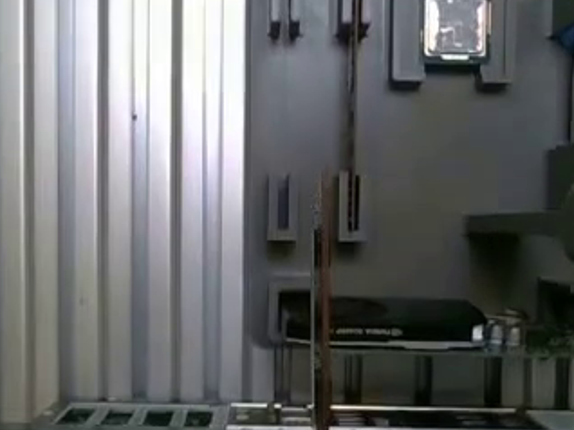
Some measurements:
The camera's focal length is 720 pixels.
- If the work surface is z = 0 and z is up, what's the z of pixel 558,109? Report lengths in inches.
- 0.0 inches
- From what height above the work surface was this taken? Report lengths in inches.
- 15.2 inches
